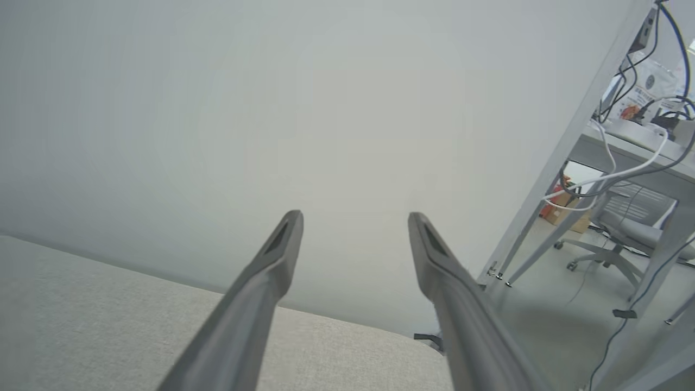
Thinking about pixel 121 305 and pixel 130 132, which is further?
pixel 130 132

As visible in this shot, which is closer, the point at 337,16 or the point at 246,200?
the point at 337,16

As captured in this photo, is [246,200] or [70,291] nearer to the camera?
[70,291]

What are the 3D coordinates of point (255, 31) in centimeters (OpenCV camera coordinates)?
(-12.3, -22.3, 35.8)

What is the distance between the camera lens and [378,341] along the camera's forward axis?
41.7cm

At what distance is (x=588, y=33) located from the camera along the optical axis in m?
0.354

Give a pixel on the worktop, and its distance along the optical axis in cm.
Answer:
(82, 304), 30.5 cm

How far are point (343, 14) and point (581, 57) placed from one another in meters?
0.345

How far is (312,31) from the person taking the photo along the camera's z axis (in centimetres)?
35.8

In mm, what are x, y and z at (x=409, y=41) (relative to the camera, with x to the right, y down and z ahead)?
(87, -210, 360)

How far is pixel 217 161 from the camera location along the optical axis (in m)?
0.432

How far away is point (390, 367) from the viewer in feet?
1.221

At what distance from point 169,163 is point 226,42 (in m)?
0.212

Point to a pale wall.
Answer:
(217, 109)

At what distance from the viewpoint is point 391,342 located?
1.393ft

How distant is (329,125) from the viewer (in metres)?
0.412

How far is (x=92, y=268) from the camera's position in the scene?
364 millimetres

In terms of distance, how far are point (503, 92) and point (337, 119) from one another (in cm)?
24.9

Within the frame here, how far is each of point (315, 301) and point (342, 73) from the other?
17.08 inches
